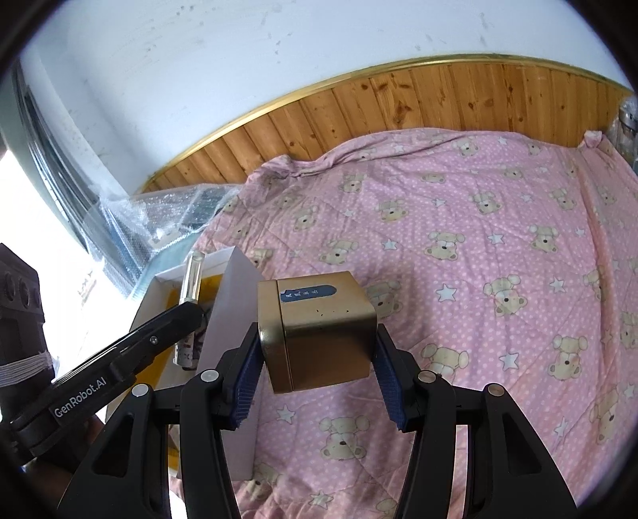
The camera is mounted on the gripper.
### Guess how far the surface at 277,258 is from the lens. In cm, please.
It's 47.3 cm away.

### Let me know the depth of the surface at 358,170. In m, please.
Somewhere near 0.531 m.

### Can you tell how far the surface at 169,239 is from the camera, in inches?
Roughly 31.6 in.

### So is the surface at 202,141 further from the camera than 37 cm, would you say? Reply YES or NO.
YES

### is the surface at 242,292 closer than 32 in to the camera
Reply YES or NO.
YES

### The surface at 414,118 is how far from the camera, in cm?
46.3 cm from the camera.

